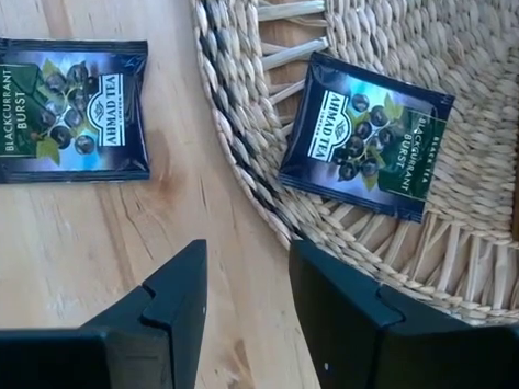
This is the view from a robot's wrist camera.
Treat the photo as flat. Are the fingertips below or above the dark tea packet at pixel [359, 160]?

In the photo, the fingertips are below the dark tea packet at pixel [359, 160].

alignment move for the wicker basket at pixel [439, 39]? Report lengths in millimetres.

Needs 100 millimeters to the right and 65 millimeters up to point at the wicker basket.

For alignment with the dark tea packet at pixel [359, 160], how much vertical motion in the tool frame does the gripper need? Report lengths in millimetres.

10 millimeters up relative to the gripper axis.

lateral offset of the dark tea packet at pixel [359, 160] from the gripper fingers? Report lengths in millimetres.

Should be 55 millimeters to the right.

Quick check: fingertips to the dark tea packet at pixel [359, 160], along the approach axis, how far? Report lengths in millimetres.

The dark tea packet at pixel [359, 160] is 69 millimeters ahead.

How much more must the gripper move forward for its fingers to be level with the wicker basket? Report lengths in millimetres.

100 millimeters or so.

